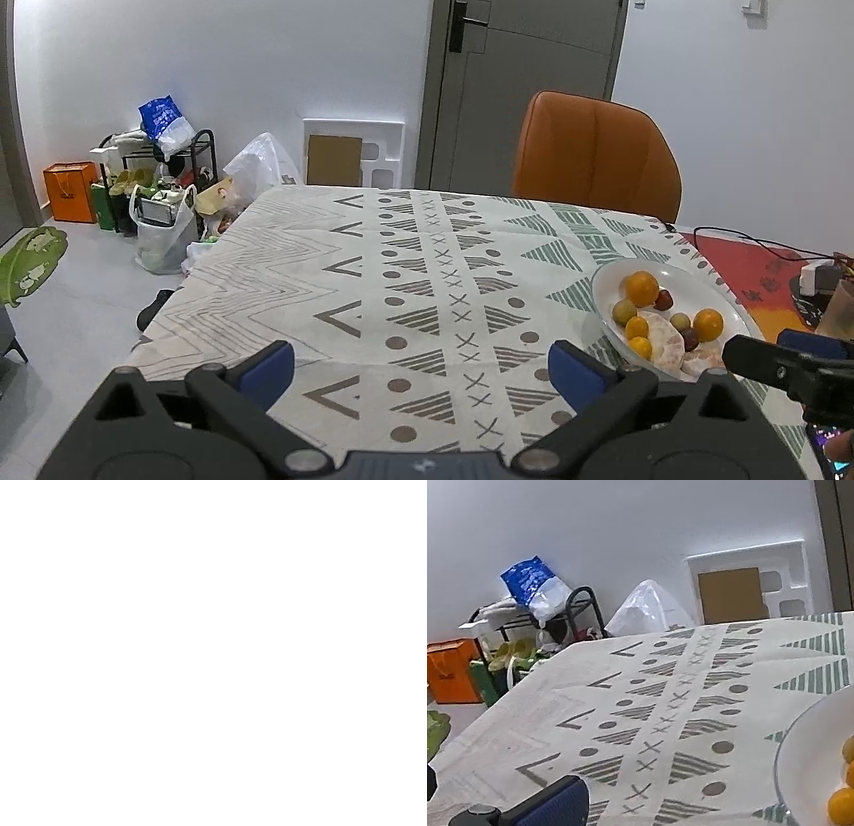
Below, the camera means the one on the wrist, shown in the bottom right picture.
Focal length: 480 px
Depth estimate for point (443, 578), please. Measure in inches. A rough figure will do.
98 in
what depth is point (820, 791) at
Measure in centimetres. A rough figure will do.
29 cm
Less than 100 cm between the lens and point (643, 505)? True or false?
false
